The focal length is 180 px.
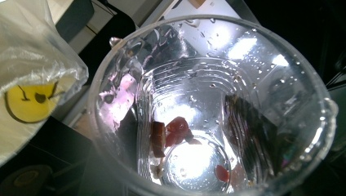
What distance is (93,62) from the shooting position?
37.56 inches

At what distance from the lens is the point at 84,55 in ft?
3.16
